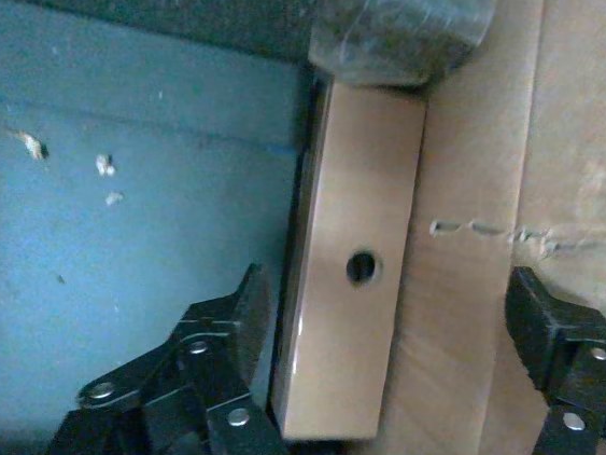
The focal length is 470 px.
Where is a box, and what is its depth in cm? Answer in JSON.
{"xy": [344, 301], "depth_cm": 22.0}
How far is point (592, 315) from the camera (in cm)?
12.6
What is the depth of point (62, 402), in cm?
23.8
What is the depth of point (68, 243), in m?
0.225
